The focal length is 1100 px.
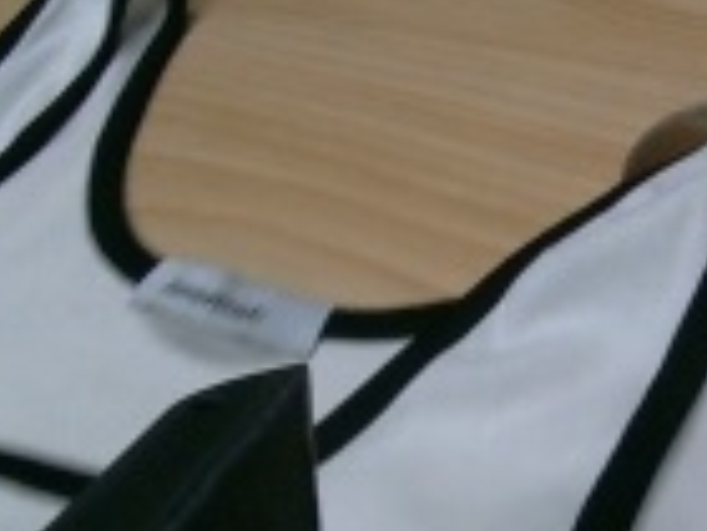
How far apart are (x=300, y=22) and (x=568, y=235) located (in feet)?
0.454

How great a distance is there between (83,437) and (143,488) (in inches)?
6.60

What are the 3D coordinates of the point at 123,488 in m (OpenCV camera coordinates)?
(-0.016, 0.016, 0.080)

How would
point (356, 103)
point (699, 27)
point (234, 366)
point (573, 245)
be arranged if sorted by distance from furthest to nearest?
point (356, 103), point (699, 27), point (234, 366), point (573, 245)

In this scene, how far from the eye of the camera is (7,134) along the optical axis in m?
0.338

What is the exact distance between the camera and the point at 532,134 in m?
0.261

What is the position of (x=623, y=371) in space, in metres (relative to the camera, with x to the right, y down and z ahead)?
(0.050, 0.019, 0.197)

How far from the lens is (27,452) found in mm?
244

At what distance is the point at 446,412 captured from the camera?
0.207 metres

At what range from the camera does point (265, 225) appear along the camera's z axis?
0.272 m

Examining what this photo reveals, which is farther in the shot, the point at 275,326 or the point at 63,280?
the point at 63,280

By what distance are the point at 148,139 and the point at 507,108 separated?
10.2cm

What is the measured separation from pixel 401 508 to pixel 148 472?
12.0 cm

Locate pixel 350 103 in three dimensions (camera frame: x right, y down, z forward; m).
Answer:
(0.001, -0.042, 0.297)

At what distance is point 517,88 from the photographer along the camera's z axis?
27.6 cm

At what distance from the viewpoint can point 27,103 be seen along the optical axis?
0.346m

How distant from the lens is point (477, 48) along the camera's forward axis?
0.967 ft

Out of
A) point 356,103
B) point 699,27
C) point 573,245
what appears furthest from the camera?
point 356,103

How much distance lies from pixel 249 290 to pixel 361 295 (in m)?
0.025

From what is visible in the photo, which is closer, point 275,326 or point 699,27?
point 275,326

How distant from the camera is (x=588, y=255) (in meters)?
0.215

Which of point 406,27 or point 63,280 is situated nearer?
point 63,280
